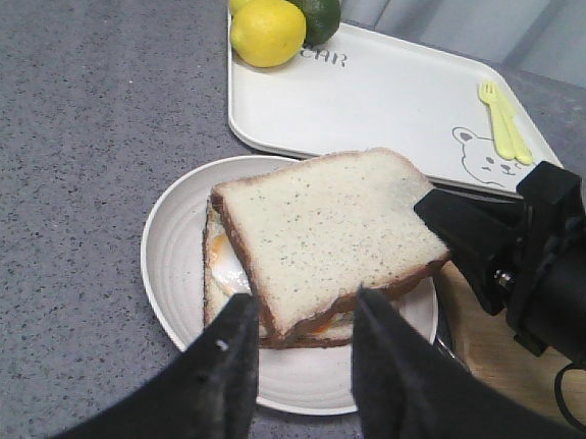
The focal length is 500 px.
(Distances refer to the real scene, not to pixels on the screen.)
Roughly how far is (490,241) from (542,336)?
0.179ft

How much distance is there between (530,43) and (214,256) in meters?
0.670

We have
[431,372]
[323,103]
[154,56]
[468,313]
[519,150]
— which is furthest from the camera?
[519,150]

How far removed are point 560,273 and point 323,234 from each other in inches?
4.95

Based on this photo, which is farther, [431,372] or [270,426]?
[270,426]

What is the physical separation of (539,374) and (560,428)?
0.312m

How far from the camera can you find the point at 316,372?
303 mm

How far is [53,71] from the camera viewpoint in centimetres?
41.0

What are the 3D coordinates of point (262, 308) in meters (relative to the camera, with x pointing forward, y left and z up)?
(0.275, 0.017, -0.049)

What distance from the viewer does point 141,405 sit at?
0.236ft

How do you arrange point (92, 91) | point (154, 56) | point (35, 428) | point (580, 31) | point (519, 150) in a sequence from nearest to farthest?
1. point (35, 428)
2. point (92, 91)
3. point (154, 56)
4. point (519, 150)
5. point (580, 31)

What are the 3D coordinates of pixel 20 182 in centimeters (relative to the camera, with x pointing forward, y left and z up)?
(33.0, 17.6, 2.4)

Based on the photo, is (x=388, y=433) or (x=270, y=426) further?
(x=270, y=426)

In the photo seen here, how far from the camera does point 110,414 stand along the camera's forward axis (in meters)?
0.070

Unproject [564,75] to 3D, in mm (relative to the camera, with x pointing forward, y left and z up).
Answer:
(799, -438, 232)

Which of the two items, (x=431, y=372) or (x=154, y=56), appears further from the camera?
(x=154, y=56)

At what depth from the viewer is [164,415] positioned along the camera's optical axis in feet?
0.229

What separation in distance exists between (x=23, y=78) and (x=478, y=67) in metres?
0.535

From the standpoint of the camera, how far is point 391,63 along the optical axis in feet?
1.990

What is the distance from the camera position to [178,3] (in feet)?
1.785

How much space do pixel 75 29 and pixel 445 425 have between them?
19.28 inches

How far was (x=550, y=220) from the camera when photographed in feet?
0.717

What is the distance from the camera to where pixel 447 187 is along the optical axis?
46.8cm
